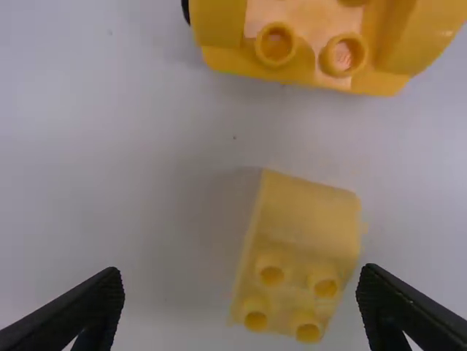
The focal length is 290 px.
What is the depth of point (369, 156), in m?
0.095
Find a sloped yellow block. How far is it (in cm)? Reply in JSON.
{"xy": [299, 242], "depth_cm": 8.0}
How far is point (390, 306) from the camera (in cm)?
7.5
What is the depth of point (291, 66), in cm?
6.9
